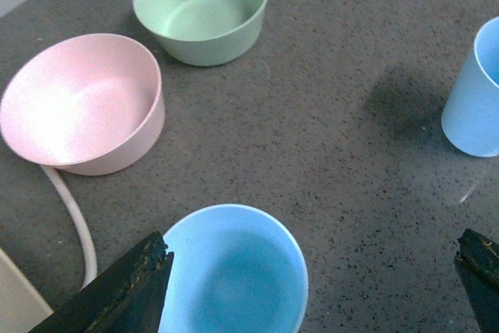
1. How should I move, left or right, to get my gripper in line with the pale pink round bowl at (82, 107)?
left
2. Compute the up-down displacement of the free cup at (200, 0) from the gripper's pointing axis in the end effector's frame. Report lengths in meters.
up by 0.032 m
3. Teleop check — nudging the hand 0.2 m forward, would it still be short of the free cup at (200, 0)? Answer yes or no.
yes
4. Which way, and how far, should the hand shift sideways to be centered on the free cup at (200, 0), in meters?
left by 0.083 m
5. Is the pale pink round bowl still farther away than 0.3 m along the line the tool tip is pointing? Answer yes or no.
no
